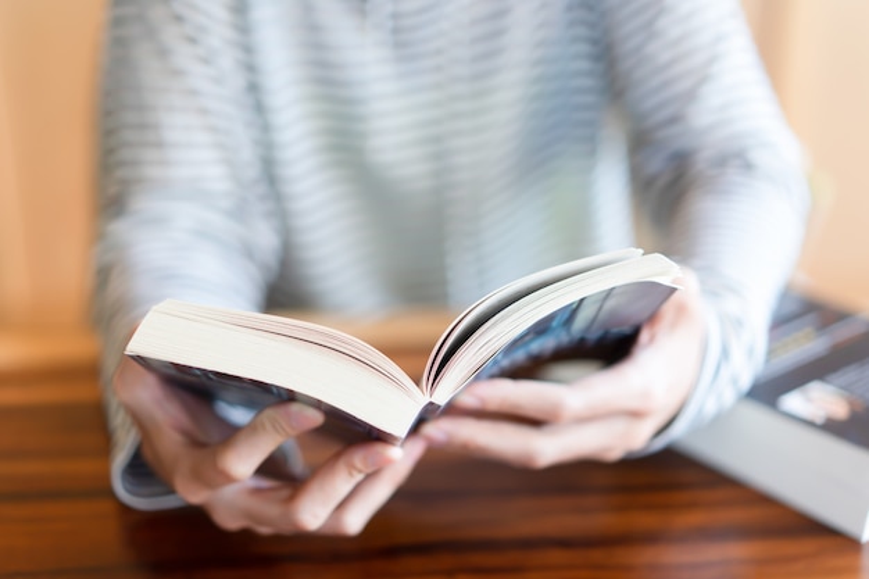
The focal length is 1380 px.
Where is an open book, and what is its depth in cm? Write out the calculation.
Position in the image: (385, 386)
Endpoints: (127, 353), (672, 290)
Size in the image = sqrt((672 - 127)^2 + (353 - 290)^2) = 549 px
Actual size: about 20.5 cm
Distance from the camera = focal length * actual size / size in the image = 1380 * 20.5 / 549 = 51.5 cm
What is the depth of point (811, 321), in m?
0.731
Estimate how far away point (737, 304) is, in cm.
65.6
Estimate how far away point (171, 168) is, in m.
0.720
